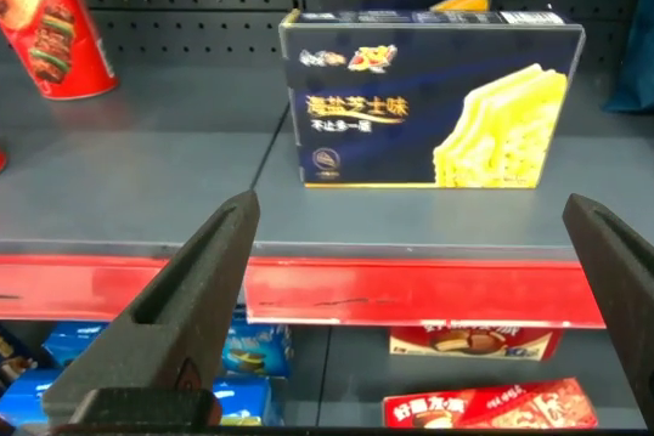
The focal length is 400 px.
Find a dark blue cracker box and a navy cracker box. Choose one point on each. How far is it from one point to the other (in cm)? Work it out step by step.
Dark blue cracker box: at (243, 394), depth ≈ 46.8 cm
Navy cracker box: at (427, 89), depth ≈ 23.5 cm
Offset in the image plane ≈ 34.9 cm
Depth offset = 46.8 − 23.5 = 23.3 cm
Straight-line distance = √(offset in the image plane² + depth offset²) = √(34.9² + 23.3²) = 42.0 cm
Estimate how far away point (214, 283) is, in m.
0.09
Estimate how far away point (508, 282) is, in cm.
23.3
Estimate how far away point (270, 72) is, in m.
0.45
